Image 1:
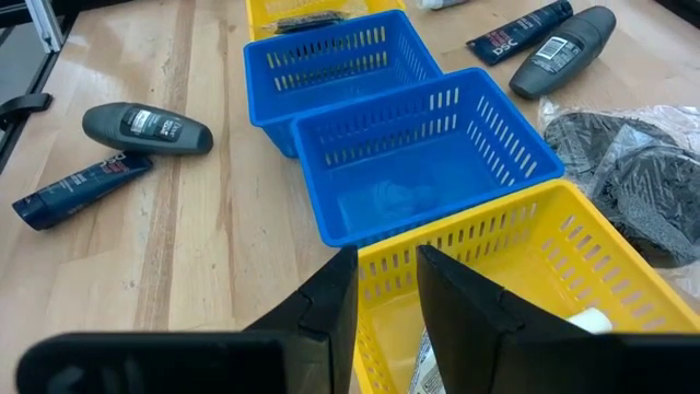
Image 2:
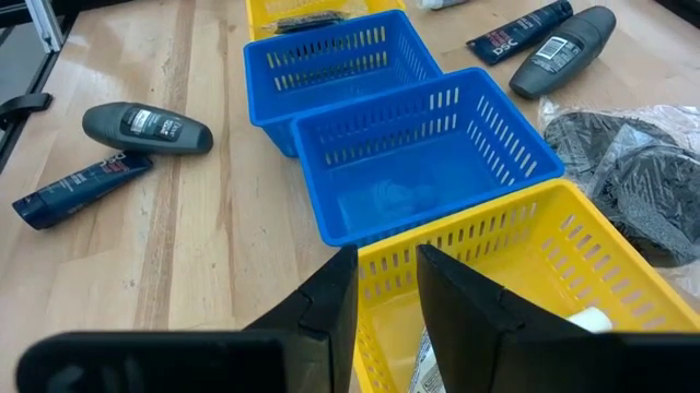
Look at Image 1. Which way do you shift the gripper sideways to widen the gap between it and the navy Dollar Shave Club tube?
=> Right.
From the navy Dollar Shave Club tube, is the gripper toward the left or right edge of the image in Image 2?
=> Right.
